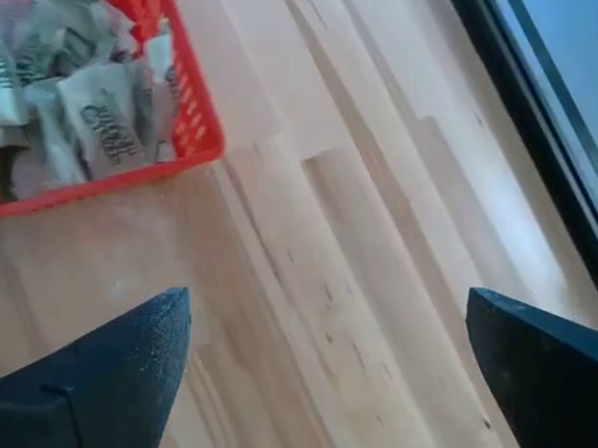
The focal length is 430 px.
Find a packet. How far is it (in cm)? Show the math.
Position in the image: (96, 91)
Edges: (75, 128), (132, 112)
Apparent size = √((132 - 75)² + (128 - 112)²) = 59 px
True size ≈ 2.8 cm
Depth = focal length × true size / apparent size = 430 × 2.8 / 59 = 20.4 cm
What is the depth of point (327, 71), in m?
0.297
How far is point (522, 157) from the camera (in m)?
0.338
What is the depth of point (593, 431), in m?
0.069
